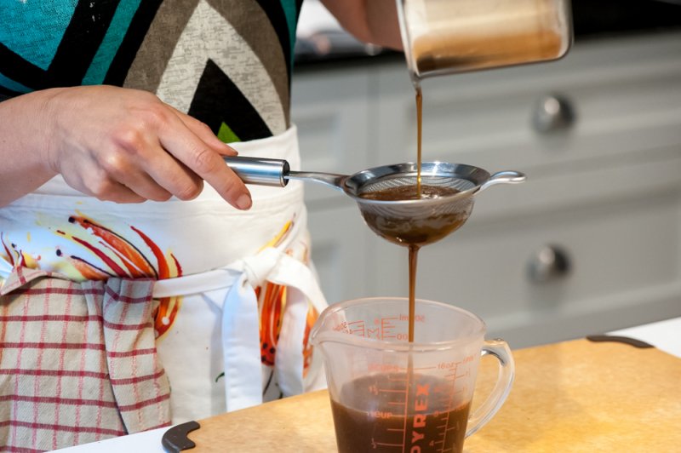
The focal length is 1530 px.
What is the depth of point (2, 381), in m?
1.19
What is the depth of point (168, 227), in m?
1.21
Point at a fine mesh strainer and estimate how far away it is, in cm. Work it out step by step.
Pixel: (393, 177)
Opposite edges: (230, 167), (523, 180)
Apparent span = √((523 - 230)² + (180 - 167)²) = 293 px
Real span ≈ 20.5 cm
Depth = focal length · real span / apparent span = 1530 · 20.5 / 293 = 107.0 cm
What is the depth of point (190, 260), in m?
1.22
